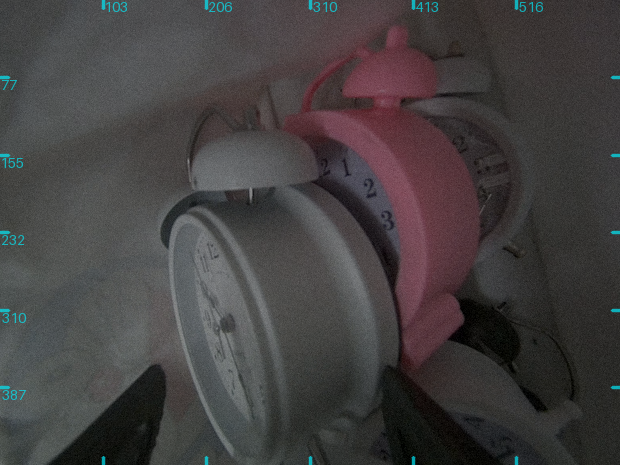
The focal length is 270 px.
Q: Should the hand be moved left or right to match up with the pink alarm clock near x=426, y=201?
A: right
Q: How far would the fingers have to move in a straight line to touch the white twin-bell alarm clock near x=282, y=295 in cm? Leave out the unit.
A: 3.3
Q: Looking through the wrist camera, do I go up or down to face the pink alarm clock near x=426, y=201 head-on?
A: up
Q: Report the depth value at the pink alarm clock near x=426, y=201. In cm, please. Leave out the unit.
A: 9.0
